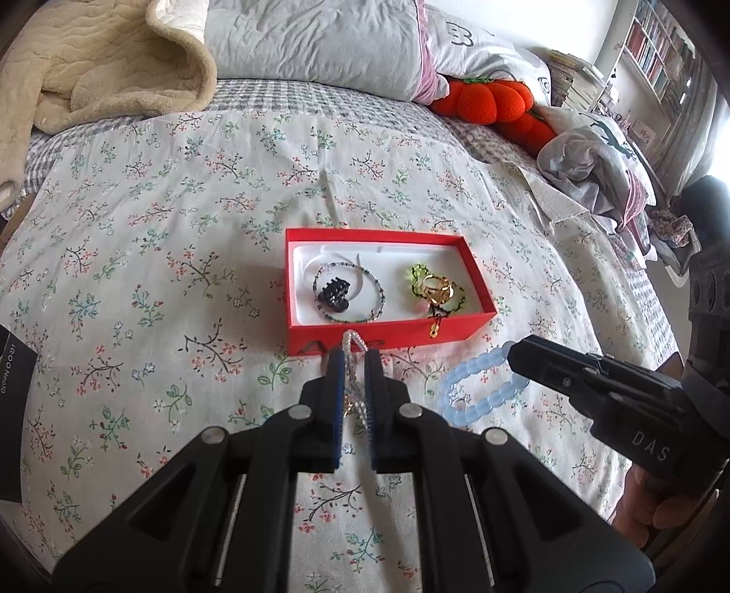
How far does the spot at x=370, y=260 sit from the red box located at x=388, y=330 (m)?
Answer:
0.074 metres.
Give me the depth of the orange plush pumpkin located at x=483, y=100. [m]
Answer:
0.601 metres.
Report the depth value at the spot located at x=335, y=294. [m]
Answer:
0.210 metres.
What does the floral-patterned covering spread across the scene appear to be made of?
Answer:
Fabric
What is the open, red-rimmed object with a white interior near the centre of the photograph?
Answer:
A shallow box
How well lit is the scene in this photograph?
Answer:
The scene is brightly lit, with strong light entering from the right side.
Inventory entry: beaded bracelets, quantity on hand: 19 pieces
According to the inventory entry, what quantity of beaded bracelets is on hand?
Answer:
19 pieces
